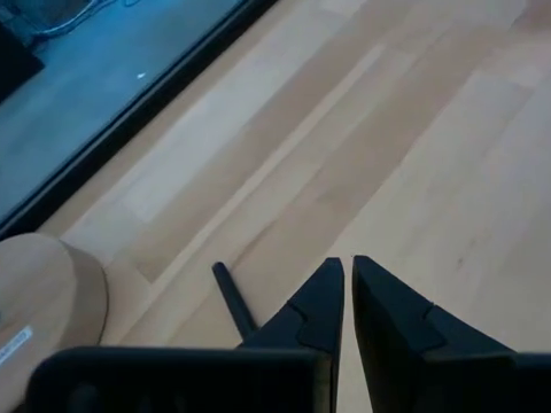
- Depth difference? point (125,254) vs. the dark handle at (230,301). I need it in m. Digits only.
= 0.056
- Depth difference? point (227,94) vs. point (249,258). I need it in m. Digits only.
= 0.100
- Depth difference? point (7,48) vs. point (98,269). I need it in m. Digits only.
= 2.269
